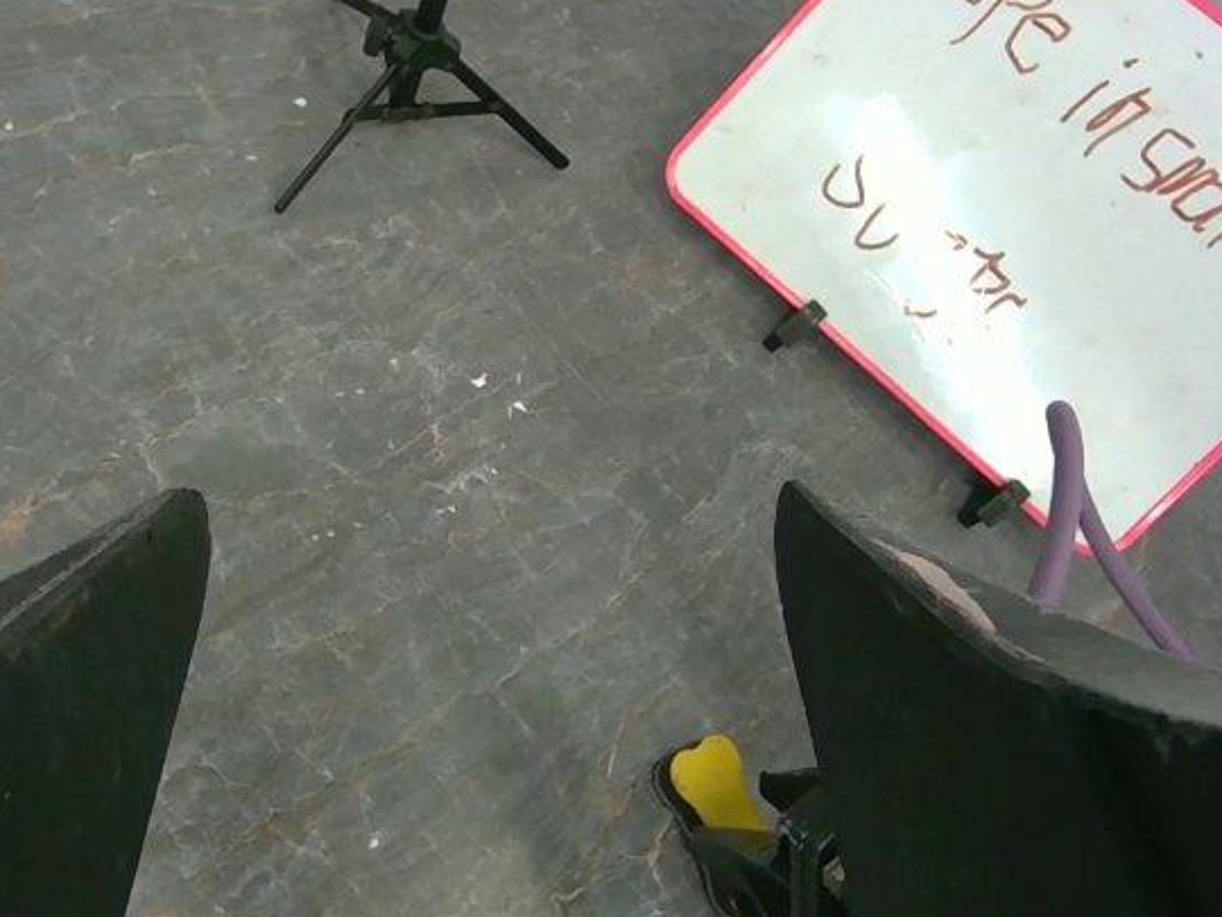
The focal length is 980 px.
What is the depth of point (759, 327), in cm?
60.2
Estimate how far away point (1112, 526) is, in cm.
55.5
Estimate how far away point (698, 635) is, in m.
0.485
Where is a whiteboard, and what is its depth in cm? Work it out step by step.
Pixel: (1087, 218)
Edge pixels: (888, 386), (1218, 14)
Span in pixels = √((1218 − 888)² + (386 − 14)²) = 497 px
Actual span ≈ 27.7 cm
Depth = focal length × actual span / span in pixels = 980 × 27.7 / 497 = 54.6 cm
